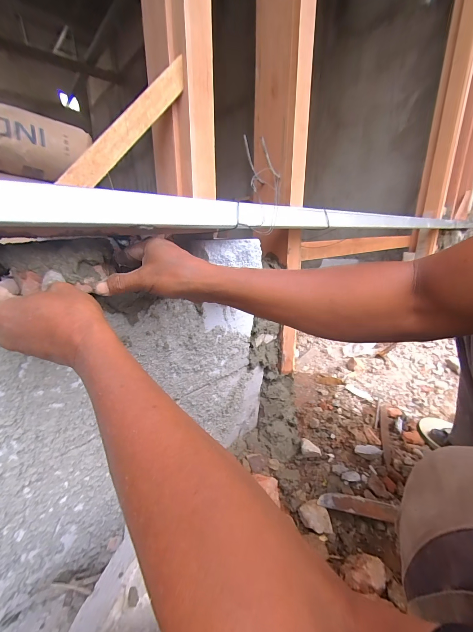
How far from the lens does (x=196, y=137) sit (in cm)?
38.5

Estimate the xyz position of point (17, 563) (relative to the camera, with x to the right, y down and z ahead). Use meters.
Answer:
(-0.296, 0.335, 0.359)

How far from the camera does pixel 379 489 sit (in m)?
0.553

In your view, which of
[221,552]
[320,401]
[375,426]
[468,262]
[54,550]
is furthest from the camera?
[320,401]

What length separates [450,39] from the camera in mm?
1213

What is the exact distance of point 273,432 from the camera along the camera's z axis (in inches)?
26.45

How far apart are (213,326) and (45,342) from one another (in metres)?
0.310

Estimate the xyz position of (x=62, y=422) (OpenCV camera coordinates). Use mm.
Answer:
(-233, 143, 356)

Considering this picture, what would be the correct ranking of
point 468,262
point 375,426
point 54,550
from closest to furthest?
point 468,262
point 54,550
point 375,426

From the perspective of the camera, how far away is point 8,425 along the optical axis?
12.41 inches

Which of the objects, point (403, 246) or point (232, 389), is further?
point (403, 246)

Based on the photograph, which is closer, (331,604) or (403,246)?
(331,604)

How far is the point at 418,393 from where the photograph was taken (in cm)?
82.9

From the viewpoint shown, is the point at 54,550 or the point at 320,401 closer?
the point at 54,550

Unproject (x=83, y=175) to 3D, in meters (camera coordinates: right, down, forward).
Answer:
(-0.179, -0.164, 0.310)

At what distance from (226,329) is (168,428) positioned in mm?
373

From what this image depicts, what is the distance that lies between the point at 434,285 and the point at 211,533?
0.939ft

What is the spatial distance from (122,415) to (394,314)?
27.9cm

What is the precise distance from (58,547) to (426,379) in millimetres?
1024

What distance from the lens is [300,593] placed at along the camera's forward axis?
0.110 meters

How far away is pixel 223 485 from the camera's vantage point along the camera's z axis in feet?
0.464

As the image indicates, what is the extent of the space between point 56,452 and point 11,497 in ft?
0.209

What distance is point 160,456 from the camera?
0.150m
